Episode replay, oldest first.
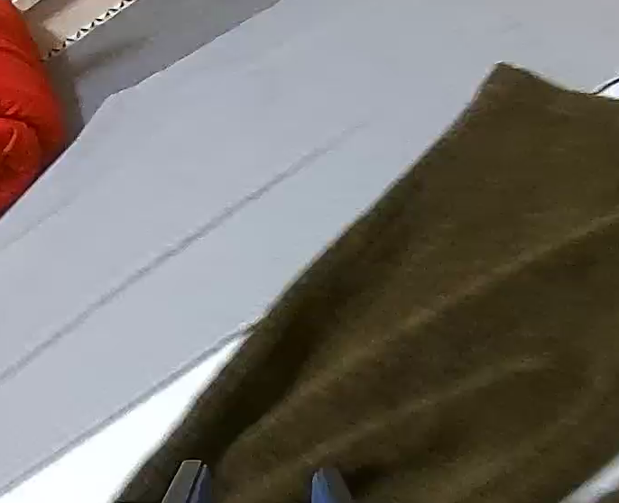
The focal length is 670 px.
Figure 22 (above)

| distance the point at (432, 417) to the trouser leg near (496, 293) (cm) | 7.2 |
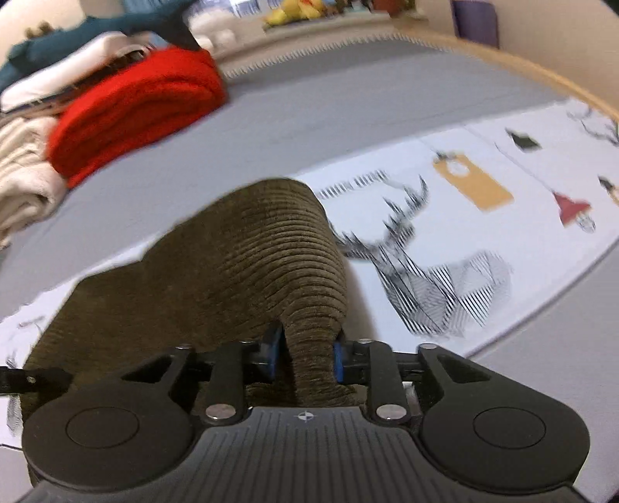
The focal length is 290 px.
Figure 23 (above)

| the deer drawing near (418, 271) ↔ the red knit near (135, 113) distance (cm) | 78.0 |
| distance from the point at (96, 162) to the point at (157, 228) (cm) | 53.8 |
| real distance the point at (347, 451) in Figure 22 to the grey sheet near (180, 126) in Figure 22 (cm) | 46.9 |
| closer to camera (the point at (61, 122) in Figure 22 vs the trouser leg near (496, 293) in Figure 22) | trouser leg near (496, 293) in Figure 22 |
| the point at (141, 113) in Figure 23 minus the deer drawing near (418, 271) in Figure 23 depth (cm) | 36.1 |
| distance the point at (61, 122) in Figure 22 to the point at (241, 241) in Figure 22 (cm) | 44.3 |
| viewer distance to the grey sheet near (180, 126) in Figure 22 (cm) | 68.8 |
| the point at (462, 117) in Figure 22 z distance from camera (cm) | 44.9 |
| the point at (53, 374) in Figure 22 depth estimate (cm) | 49.4 |
